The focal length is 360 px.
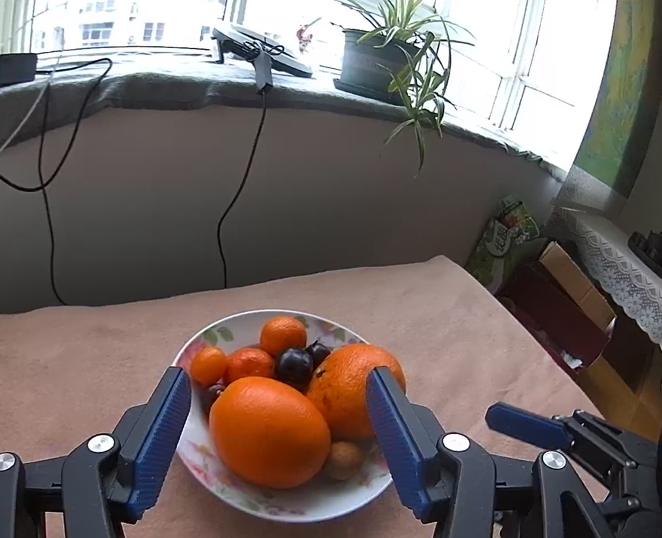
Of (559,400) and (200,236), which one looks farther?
(200,236)

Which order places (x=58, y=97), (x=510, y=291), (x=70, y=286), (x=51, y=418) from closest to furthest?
(x=51, y=418) < (x=58, y=97) < (x=70, y=286) < (x=510, y=291)

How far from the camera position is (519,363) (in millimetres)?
383

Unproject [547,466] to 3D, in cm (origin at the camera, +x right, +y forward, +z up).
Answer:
(5.6, 6.5, -4.6)

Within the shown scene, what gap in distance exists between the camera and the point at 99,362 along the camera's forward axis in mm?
236

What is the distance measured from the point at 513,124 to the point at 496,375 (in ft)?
6.719

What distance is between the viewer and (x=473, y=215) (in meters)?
0.816

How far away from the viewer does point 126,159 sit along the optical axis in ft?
1.134

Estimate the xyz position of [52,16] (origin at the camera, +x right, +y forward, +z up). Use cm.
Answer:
(-79.4, 61.2, 79.6)

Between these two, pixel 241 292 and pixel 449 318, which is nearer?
pixel 241 292

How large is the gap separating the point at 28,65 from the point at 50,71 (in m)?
0.036

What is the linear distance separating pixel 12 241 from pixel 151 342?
0.835 feet

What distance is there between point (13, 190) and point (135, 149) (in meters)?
0.160

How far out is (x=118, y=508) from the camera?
5.3 centimetres

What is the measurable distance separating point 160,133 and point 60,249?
0.635ft

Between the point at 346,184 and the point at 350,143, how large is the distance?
0.222 ft

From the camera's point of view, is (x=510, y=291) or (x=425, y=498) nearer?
(x=425, y=498)

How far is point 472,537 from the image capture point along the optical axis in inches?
1.91

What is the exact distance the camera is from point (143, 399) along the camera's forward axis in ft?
0.739

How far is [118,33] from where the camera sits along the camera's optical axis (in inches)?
30.83

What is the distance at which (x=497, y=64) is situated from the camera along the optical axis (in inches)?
63.90

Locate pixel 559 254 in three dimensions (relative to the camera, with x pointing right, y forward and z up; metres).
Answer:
(0.565, 0.741, 0.039)

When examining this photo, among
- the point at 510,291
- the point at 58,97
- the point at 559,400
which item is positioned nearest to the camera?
the point at 58,97
